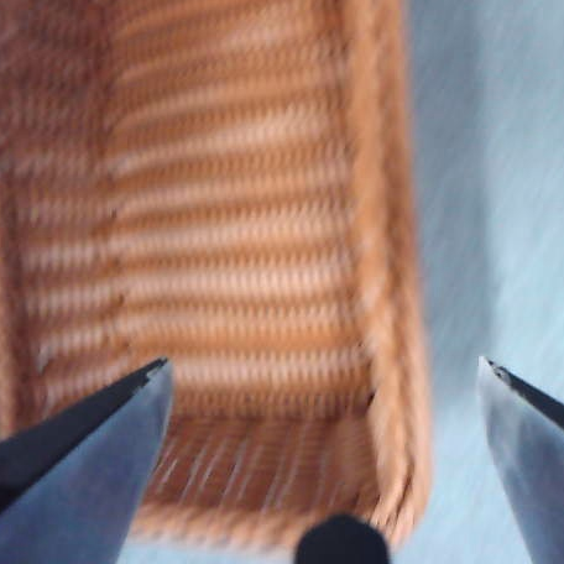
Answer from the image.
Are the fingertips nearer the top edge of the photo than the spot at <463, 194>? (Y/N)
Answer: N.
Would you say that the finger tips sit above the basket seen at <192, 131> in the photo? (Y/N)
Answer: N.
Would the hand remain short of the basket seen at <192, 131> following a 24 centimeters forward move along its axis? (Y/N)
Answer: N.
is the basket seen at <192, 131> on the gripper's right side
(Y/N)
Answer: N.
